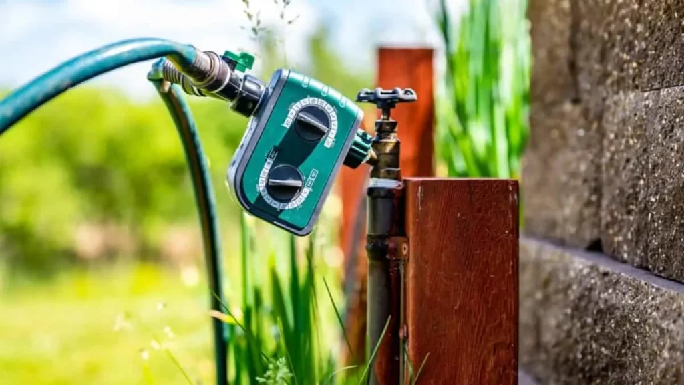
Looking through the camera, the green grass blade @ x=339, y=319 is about 1.02 m away.
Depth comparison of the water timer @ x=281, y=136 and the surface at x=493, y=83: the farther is the surface at x=493, y=83.
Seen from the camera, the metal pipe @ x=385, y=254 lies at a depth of 1.06 m.
